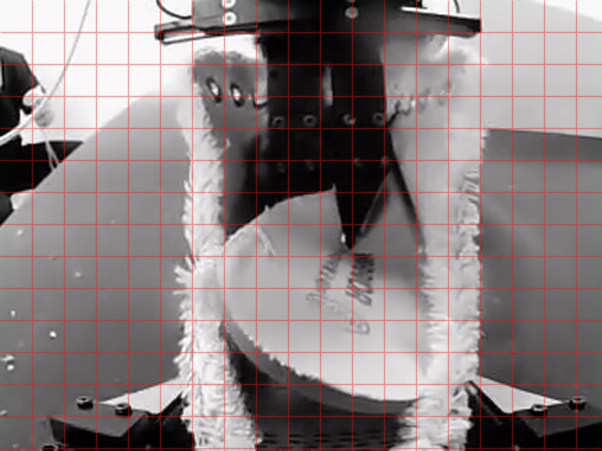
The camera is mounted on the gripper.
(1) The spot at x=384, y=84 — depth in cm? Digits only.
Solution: 14.3
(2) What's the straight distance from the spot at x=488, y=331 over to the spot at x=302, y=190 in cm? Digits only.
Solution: 9.3
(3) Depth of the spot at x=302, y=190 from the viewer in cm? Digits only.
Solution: 15.0
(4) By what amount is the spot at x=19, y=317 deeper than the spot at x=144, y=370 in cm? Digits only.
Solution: 2.6
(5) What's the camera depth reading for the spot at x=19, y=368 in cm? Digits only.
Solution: 12.8
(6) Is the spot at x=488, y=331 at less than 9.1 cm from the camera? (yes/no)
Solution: No.
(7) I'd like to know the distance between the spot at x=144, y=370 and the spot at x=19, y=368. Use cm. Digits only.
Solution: 6.7
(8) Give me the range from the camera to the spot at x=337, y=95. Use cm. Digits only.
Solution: 14.5
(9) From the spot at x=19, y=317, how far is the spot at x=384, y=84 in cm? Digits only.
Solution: 20.6
